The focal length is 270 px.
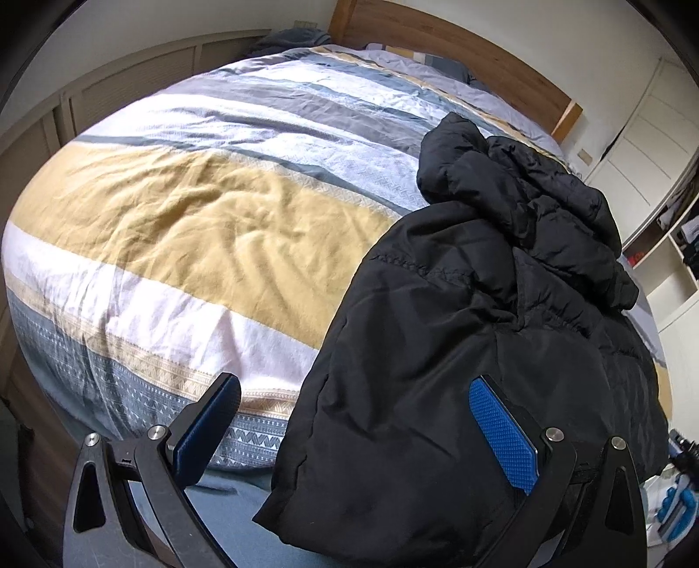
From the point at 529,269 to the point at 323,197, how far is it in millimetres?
220

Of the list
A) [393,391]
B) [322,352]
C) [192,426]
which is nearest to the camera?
[192,426]

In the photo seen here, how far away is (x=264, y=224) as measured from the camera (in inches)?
9.28

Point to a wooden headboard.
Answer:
(459, 57)

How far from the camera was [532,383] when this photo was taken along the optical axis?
0.461ft

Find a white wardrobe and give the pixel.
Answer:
[669, 219]

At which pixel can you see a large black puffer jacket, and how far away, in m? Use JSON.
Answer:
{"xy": [481, 306], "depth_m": 0.167}

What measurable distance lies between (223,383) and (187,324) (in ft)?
0.328

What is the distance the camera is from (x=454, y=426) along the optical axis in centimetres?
10.9

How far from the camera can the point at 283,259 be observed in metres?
0.221

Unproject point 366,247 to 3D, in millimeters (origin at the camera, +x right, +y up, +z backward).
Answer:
(11, 47, -250)

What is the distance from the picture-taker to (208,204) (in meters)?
0.230

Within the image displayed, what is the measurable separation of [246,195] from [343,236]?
0.111 meters

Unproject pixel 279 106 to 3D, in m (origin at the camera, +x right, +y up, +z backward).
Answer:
(-0.134, 0.341, -0.378)

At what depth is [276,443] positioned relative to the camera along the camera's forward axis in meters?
0.140

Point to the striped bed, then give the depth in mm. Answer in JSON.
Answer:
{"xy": [197, 219], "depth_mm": 215}

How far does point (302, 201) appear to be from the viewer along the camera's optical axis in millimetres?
255

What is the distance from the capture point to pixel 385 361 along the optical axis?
135 mm

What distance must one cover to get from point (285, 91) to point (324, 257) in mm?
464

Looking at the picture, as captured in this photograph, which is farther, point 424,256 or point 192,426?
point 424,256

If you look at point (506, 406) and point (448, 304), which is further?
point (448, 304)
